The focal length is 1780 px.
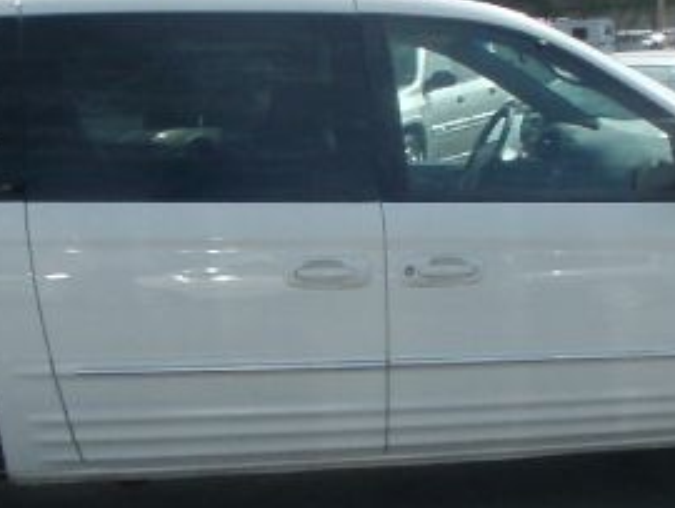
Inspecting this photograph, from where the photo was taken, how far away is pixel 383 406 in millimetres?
6142

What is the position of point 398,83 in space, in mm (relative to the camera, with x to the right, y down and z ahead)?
(216, -600, 6282)

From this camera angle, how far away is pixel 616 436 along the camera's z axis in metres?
6.40

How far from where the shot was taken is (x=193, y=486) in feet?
24.3

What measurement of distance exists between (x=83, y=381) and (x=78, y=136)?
83 cm

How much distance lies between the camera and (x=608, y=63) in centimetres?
643

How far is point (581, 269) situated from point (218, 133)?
135 cm

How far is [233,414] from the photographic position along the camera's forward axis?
6073mm

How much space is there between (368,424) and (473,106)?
3.93ft

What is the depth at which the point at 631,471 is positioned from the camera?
7410 millimetres

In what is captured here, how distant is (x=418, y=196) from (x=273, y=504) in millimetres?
1609

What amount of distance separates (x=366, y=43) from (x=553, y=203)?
87 cm

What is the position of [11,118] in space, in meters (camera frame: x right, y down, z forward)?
(-1.11, -0.46, 6.04)

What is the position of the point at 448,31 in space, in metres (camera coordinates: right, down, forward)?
(0.40, -0.80, 6.37)

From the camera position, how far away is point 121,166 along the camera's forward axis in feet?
19.8

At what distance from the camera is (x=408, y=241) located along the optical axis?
609cm

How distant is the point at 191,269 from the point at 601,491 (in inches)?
83.4

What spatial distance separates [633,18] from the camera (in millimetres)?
62763
